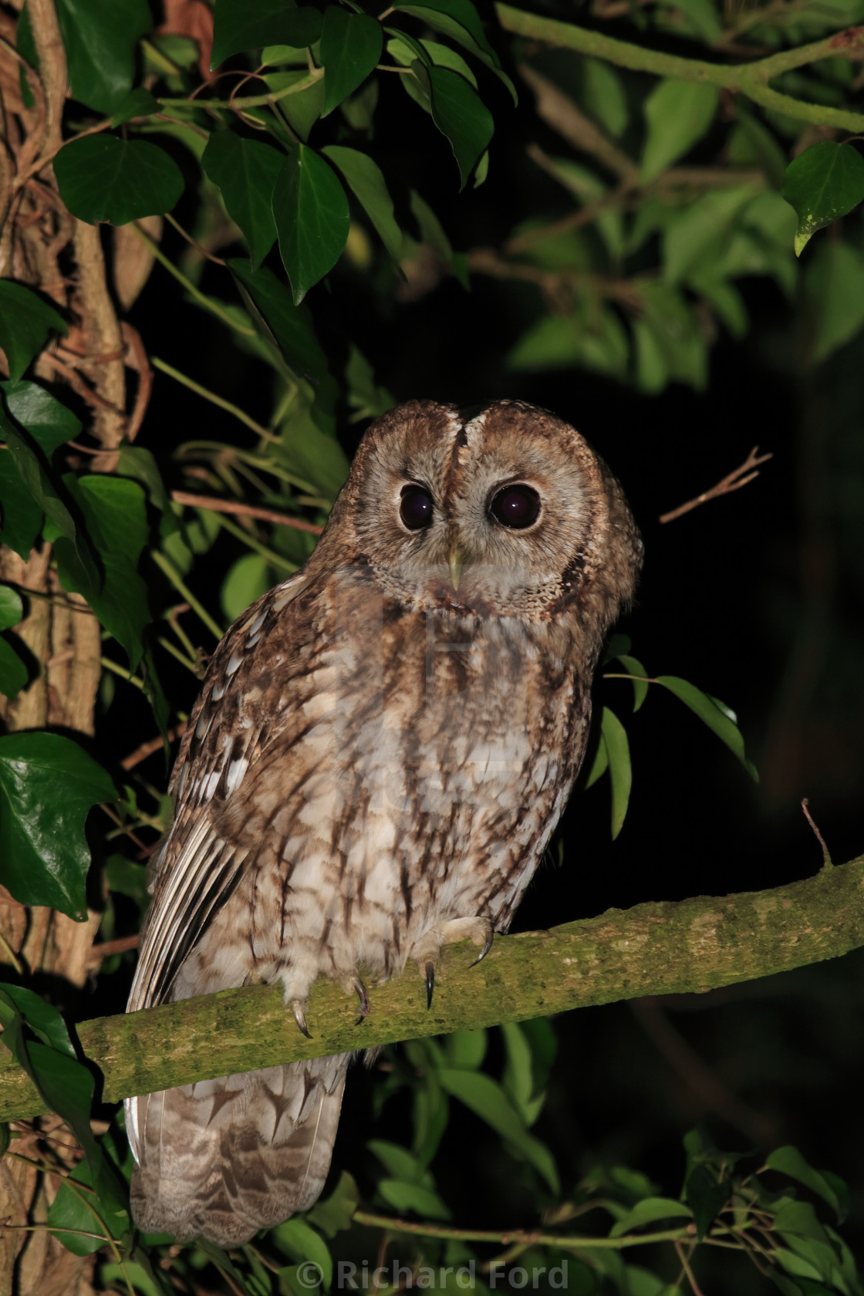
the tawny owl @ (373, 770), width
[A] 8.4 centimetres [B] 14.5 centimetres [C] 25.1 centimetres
B
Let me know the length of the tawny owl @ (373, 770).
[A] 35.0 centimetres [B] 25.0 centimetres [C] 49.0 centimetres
A
